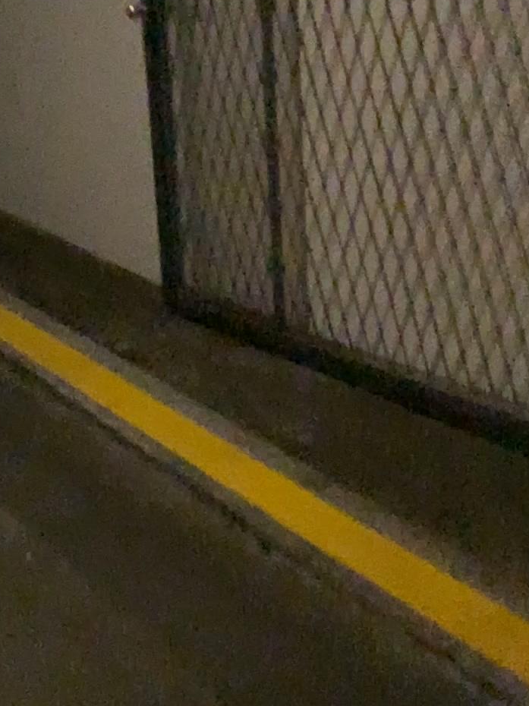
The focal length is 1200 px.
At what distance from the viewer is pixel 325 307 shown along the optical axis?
3764 millimetres

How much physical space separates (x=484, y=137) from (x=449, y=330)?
558 millimetres

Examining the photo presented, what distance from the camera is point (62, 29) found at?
4.91 metres

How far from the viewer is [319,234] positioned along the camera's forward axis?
12.2 feet

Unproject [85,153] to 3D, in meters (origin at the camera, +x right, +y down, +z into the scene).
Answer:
(-0.74, -0.82, 4.91)

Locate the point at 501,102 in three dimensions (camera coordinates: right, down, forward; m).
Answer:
(0.59, -0.62, 3.02)

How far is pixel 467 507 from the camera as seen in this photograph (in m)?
2.97

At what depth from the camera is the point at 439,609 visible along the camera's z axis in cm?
254

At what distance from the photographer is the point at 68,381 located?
3.87 metres

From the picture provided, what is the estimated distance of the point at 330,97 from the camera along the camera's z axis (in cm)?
354

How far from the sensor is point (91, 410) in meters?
3.67

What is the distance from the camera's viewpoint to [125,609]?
268 centimetres

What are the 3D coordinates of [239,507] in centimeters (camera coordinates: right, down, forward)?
(-6, 39, 306)
